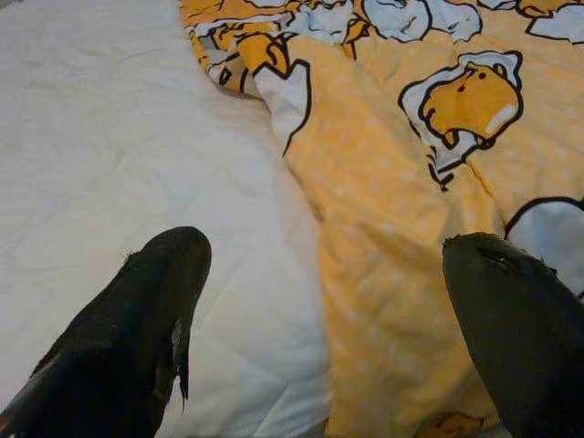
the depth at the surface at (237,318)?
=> Estimated at 329 mm.
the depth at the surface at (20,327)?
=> Estimated at 338 mm.
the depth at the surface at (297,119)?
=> Estimated at 401 mm.
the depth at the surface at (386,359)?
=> Estimated at 315 mm.
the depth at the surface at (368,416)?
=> Estimated at 341 mm.
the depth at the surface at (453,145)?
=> Estimated at 362 mm.
